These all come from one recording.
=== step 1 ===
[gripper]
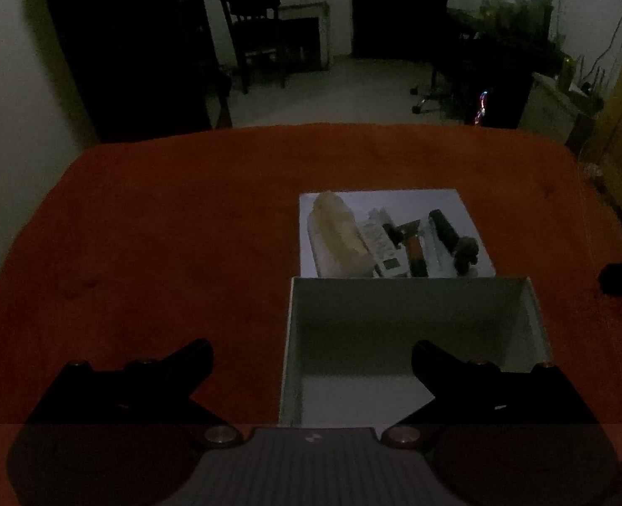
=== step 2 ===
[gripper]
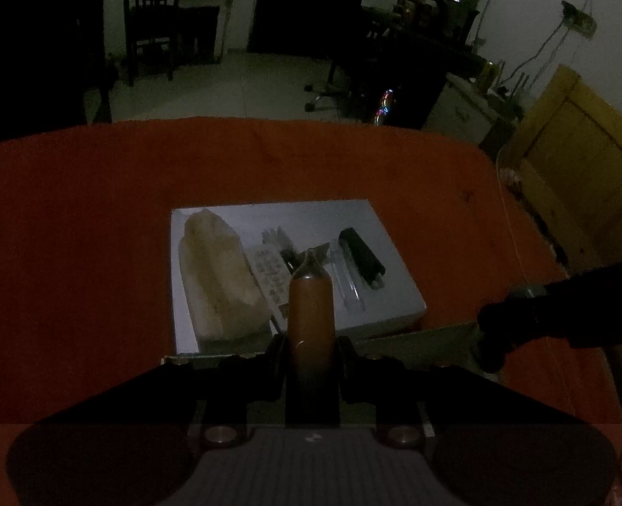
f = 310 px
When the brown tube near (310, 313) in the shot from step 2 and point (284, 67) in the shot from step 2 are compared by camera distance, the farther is point (284, 67) in the shot from step 2.
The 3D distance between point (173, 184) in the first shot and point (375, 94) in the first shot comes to 179.4cm.
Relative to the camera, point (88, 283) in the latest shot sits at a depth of 37.6cm.
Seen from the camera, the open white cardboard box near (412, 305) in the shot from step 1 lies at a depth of 43.4cm.
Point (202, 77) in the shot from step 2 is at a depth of 194.8cm.
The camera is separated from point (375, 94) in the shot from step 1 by 202.8cm.
